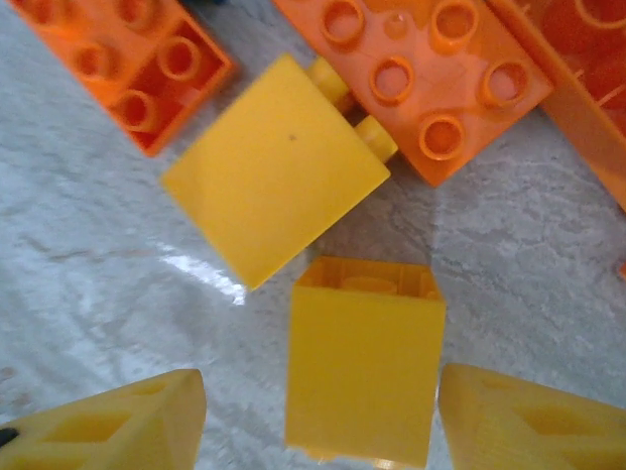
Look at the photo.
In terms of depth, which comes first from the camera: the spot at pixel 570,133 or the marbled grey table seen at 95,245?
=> The spot at pixel 570,133.
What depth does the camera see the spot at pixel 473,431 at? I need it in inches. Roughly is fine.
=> 3 inches.
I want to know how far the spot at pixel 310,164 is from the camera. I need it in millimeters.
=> 78 millimeters.
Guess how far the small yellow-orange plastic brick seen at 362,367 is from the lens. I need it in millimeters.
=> 82 millimeters.
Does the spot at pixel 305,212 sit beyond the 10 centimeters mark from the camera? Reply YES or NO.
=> NO.
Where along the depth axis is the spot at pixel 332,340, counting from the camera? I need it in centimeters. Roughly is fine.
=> 8 centimeters.
